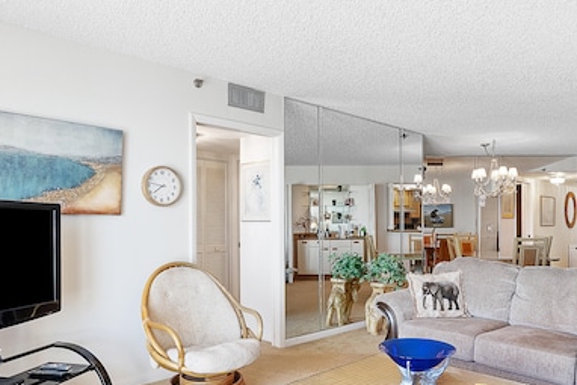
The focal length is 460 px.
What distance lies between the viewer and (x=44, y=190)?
303 cm

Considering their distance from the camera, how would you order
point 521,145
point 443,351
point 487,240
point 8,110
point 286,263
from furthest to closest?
point 487,240, point 521,145, point 286,263, point 8,110, point 443,351

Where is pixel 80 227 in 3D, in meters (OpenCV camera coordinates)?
(-1.40, 0.25, 3.19)

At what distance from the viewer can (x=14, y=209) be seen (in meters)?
2.50

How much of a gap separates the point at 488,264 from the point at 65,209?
3204 millimetres

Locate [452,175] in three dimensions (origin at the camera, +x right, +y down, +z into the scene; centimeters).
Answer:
(359, -33, 1003)

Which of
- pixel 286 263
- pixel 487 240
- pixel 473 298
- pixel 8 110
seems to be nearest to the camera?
pixel 8 110

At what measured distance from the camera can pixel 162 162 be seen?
12.0ft

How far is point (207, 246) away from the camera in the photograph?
5.93 metres

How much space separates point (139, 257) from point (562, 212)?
10.3 metres

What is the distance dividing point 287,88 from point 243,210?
1.38 meters

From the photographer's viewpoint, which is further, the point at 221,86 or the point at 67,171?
the point at 221,86

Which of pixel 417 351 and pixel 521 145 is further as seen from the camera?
pixel 521 145

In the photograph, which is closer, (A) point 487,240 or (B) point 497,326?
(B) point 497,326

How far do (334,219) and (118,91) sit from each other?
263 cm

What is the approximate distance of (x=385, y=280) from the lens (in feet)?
16.2

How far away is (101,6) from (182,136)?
1.18m

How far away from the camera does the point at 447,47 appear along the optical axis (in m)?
3.29

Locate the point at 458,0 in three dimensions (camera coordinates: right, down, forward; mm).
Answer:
(937, -1038, 2631)

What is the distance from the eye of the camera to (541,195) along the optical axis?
34.4 feet

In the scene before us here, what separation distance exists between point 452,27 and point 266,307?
2926 mm

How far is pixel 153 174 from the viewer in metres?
3.58

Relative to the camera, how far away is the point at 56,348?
2.83m
